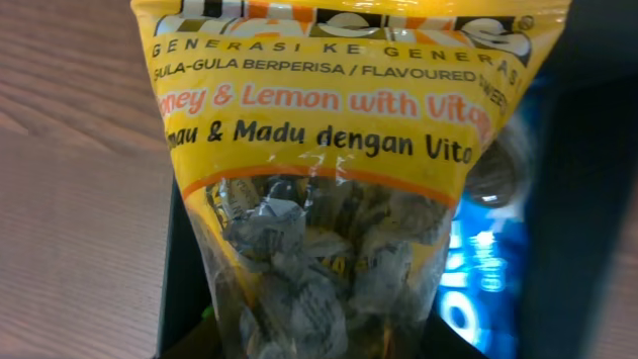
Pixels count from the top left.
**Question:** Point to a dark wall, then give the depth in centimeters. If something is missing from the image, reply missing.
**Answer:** column 581, row 200, 15.4 centimeters

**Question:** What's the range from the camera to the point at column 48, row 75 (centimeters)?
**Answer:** 24.9 centimeters

